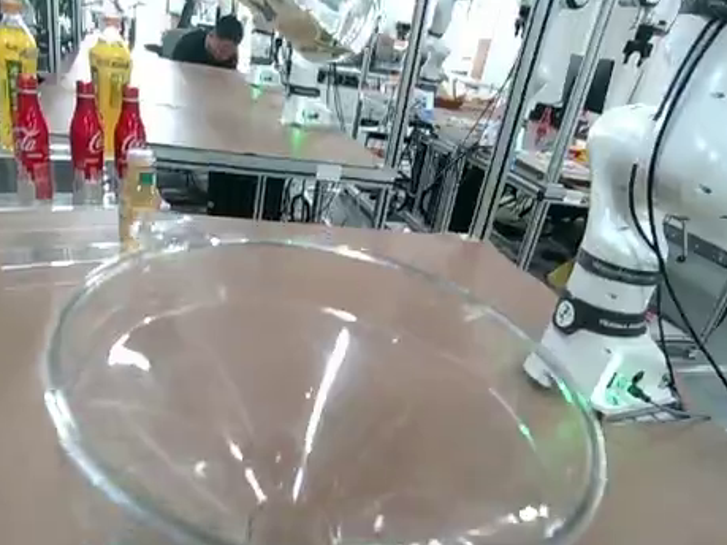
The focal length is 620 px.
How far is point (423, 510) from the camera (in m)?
0.161
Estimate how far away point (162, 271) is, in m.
0.161
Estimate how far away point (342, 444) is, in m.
0.176
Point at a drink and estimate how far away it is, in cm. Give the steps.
Position in the image: (30, 125)
Edge pixels: (28, 74), (35, 198)
Size in the image = √((35 − 28)² + (198 − 74)²) = 124 px
Actual size ≈ 18.0 cm
Depth = focal length × actual size / size in the image = 620 × 18.0 / 124 = 90.0 cm
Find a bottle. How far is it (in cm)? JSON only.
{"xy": [13, 46], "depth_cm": 88.5}
